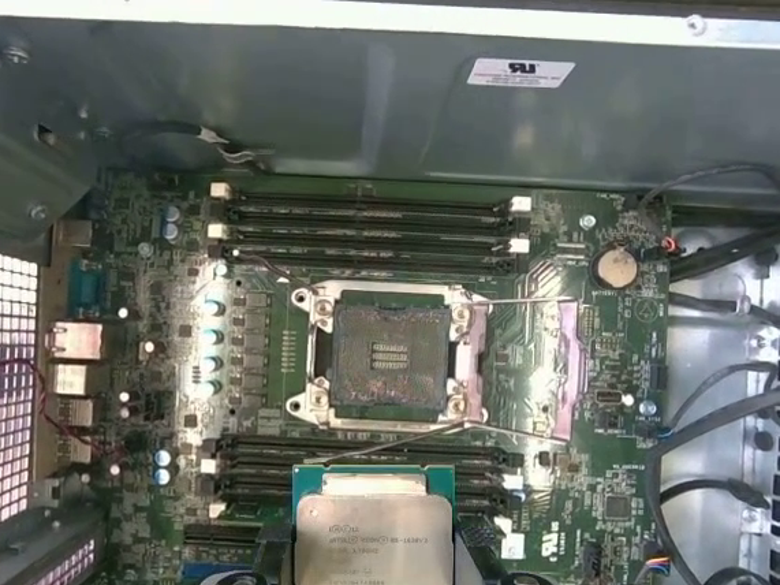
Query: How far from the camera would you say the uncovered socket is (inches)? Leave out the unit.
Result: 11.0
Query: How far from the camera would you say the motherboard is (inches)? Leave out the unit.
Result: 11.0
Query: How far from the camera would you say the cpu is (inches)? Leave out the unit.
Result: 5.7
